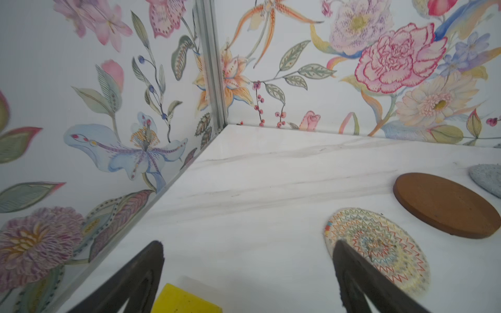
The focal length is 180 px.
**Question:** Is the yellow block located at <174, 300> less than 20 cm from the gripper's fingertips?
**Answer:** yep

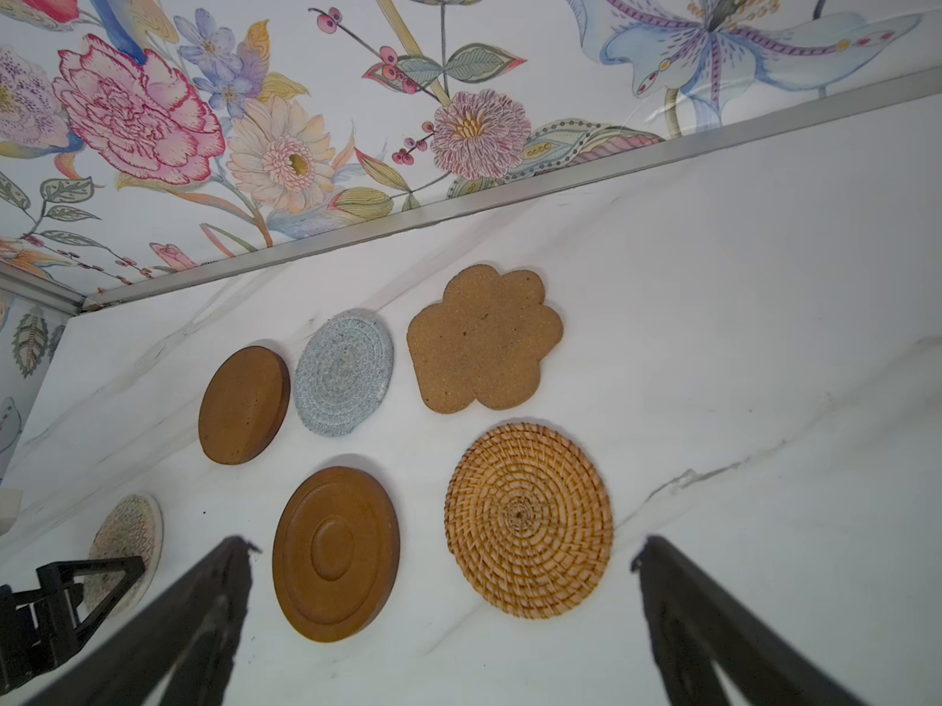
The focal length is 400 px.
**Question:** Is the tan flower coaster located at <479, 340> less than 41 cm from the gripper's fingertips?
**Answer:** yep

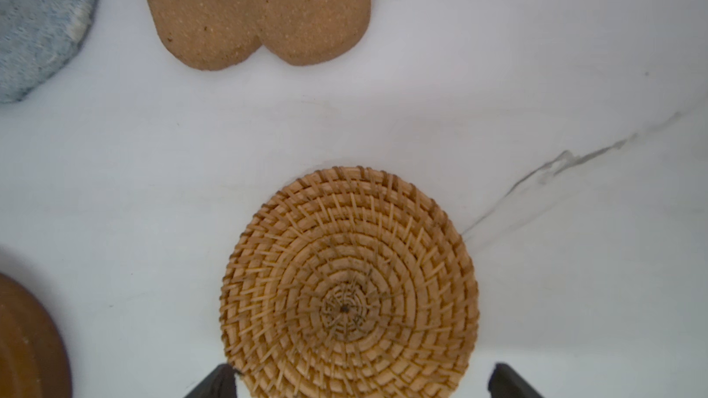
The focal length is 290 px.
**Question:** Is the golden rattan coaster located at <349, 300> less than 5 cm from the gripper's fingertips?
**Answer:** yep

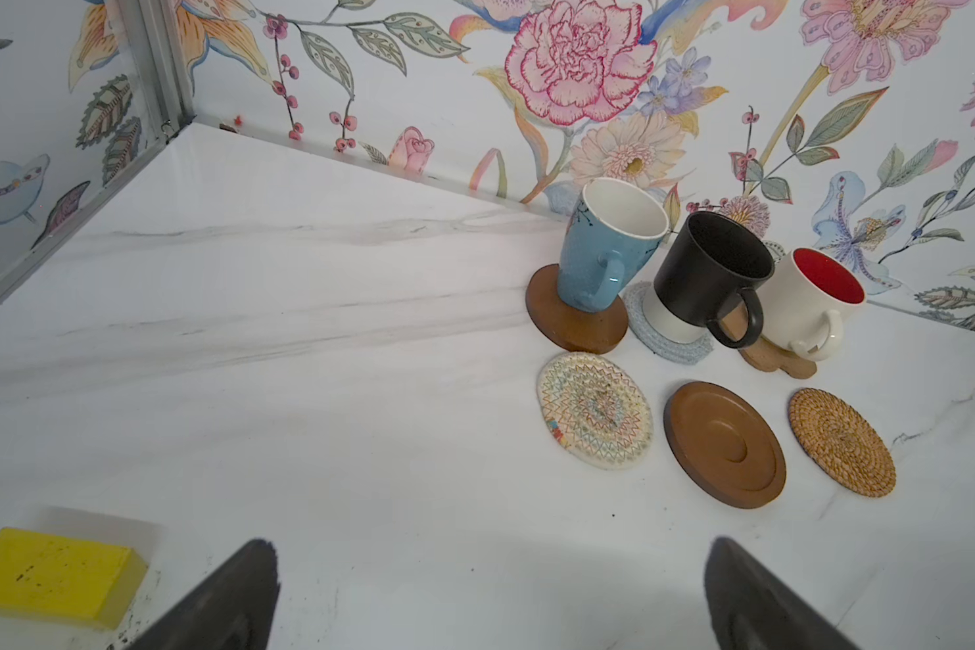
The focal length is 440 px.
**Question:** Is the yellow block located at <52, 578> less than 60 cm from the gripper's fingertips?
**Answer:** yep

